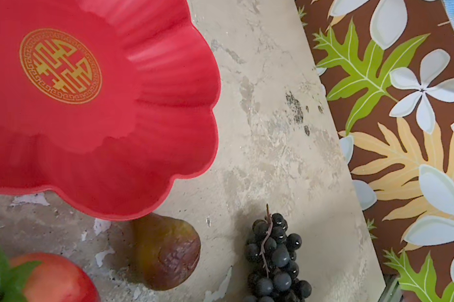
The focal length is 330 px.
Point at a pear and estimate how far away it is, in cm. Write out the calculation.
Location: (165, 237)
Opposite edges: (134, 253), (200, 250)
Size in pixels = sqrt((200 - 134)^2 + (253 - 250)^2) = 66 px
Physical size: about 4.9 cm
Distance from the camera = focal length * physical size / size in pixels = 330 * 4.9 / 66 = 24.5 cm
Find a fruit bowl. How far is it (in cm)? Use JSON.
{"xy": [14, 15], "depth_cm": 24.4}
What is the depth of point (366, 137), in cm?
74.7
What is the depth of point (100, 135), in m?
0.273
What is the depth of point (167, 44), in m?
0.329
